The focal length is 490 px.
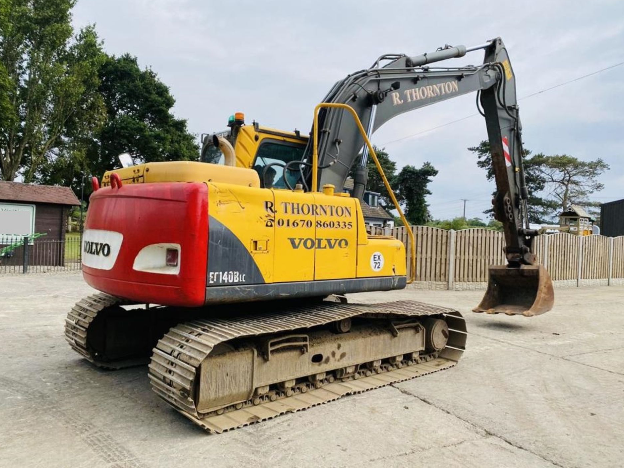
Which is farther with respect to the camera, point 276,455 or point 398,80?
point 398,80

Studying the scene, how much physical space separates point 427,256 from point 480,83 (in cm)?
698

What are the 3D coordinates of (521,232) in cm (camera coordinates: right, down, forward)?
(354, -3, 821)

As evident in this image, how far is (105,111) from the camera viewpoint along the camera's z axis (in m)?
31.1

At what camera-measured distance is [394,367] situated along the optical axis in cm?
542

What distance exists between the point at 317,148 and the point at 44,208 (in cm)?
1514

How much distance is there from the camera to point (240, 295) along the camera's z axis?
12.7 feet

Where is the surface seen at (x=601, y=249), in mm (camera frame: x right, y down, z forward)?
(10481, 546, 17566)

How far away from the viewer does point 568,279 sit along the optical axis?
16354 mm

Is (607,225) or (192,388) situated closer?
(192,388)

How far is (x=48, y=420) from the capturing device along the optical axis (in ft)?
12.7

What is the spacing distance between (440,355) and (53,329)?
5.60 meters

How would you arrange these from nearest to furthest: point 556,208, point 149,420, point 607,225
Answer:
point 149,420 → point 607,225 → point 556,208

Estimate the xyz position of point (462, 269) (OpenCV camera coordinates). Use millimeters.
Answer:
(4360, 1024, 14091)

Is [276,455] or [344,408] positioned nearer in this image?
[276,455]

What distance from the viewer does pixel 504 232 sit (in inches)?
332

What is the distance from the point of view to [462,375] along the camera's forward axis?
5.39 meters

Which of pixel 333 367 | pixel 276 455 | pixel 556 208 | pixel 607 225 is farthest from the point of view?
pixel 556 208

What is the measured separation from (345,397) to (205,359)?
4.93 feet

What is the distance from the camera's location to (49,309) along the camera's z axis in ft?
29.4

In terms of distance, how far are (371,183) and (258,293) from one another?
4610 cm

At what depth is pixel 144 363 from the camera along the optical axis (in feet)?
17.9

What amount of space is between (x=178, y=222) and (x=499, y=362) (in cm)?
441
